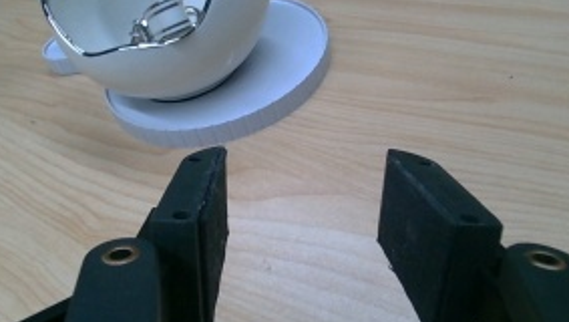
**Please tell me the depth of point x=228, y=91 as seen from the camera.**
approximately 285 millimeters

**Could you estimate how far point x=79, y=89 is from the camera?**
approximately 347 millimeters

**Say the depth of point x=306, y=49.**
approximately 301 millimeters

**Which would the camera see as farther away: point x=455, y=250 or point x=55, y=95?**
point x=55, y=95

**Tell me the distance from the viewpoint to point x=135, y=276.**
approximately 63 millimeters

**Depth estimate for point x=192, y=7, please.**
approximately 314 millimeters

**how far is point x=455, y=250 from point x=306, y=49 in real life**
approximately 244 millimeters

